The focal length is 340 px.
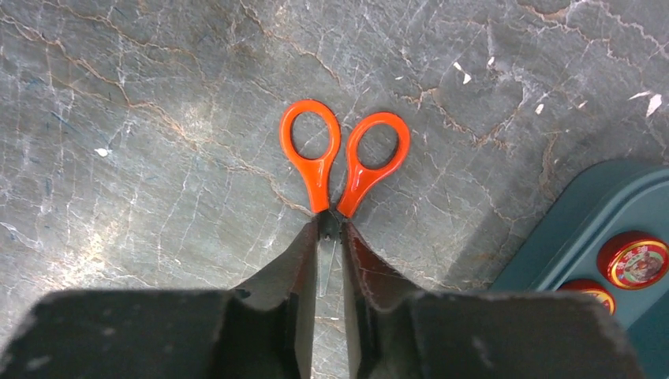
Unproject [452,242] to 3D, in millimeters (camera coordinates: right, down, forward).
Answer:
(54, 23, 153)

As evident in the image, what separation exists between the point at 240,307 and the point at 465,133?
121 mm

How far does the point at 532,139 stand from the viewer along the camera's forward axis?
135 millimetres

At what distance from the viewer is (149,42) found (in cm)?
12.8

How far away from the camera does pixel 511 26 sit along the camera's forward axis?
0.399 feet

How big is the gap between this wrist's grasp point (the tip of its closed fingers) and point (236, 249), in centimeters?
4.6

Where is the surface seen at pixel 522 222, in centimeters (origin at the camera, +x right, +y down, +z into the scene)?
(8.3, 1.4, 14.8)

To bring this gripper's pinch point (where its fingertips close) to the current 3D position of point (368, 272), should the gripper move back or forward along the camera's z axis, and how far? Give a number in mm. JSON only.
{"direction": "back", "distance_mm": 61}

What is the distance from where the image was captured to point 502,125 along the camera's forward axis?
13.4 cm

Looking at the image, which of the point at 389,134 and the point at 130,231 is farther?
the point at 130,231

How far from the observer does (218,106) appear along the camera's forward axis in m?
0.14

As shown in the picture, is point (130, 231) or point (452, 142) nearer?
point (452, 142)

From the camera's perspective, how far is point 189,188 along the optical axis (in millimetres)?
149

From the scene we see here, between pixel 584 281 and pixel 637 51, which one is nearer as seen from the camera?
pixel 637 51

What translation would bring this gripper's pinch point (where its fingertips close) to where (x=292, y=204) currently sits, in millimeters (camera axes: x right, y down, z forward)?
(-16, -11, 0)

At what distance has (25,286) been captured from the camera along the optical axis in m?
0.17

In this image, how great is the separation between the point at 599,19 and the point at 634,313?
0.14 meters

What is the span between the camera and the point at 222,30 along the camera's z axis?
126mm

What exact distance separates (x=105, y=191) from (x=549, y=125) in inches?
7.45

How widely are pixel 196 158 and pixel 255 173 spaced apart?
0.03 meters

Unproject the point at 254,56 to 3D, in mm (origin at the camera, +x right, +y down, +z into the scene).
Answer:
(-30, -51, 129)

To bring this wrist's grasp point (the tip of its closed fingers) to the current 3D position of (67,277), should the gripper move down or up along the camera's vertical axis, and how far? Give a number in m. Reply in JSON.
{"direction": "down", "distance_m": 0.026}

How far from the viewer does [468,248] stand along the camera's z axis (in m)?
0.15

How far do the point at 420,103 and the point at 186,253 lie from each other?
12.4 centimetres
